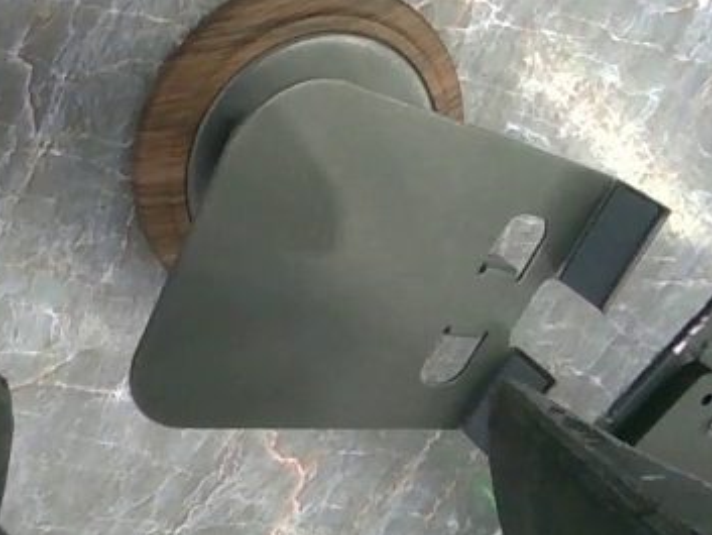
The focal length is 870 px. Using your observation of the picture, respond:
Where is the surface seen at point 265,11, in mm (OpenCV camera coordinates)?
(-22, -61, 207)

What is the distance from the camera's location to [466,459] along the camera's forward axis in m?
0.330

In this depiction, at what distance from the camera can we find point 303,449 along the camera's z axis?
288 mm

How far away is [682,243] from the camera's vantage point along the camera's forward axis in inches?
12.89

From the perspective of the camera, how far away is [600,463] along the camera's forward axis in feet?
0.348

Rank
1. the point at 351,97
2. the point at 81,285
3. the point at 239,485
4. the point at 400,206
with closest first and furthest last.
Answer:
1. the point at 351,97
2. the point at 400,206
3. the point at 81,285
4. the point at 239,485

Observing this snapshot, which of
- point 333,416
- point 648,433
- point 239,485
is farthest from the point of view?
point 648,433

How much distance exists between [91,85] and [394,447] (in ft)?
0.552

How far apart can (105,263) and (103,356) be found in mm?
29

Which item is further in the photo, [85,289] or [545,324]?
[545,324]

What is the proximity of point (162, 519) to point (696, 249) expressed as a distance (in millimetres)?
213

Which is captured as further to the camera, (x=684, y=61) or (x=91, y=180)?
(x=684, y=61)

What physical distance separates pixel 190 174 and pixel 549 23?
11.3 cm

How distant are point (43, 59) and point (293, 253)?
8.9 cm

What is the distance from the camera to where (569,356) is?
32.9cm

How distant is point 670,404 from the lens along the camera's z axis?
36.1cm

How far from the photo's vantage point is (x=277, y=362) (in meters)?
0.158

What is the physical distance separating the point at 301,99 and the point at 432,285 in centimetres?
5.7

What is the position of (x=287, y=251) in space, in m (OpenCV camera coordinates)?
(-0.012, -0.003, 0.145)

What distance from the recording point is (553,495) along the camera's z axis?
116 millimetres

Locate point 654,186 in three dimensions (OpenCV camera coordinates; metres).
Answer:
(0.099, -0.027, 0.307)

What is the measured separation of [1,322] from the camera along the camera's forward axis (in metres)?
0.217

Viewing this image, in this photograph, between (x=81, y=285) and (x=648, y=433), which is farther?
(x=648, y=433)
